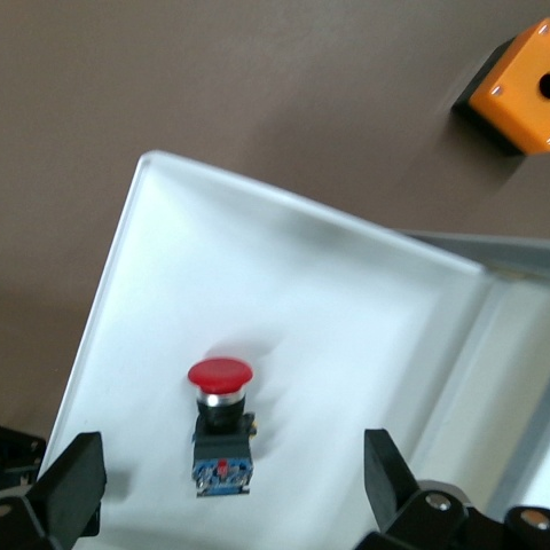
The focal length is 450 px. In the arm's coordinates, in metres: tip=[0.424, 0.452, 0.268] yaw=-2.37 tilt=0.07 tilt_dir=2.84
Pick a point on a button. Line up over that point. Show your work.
Button: pixel (220, 427)
Spot straight below the gripper: (237, 340)
Gap right in the image ~ -0.011 m
Gap up in the image ~ -0.047 m
Image right, in the arm's axes = (cos(yaw), sin(yaw)) = (cos(-2.37), sin(-2.37)) = (-0.717, -0.697)
Image up, in the arm's axes = (-sin(yaw), cos(yaw)) = (0.697, -0.717)
Move = gap right * image right + gap up * image up = -0.011 * (-0.717, -0.697) + (-0.047) * (0.697, -0.717) = (-0.025, 0.041) m
Target = tip + move = (0.424, 0.452) + (-0.025, 0.041) = (0.399, 0.493) m
Length of the move = sqrt((-0.025)**2 + 0.041**2) = 0.048 m
Lined up already (within 0.02 m)? 0.048 >= 0.02, so no
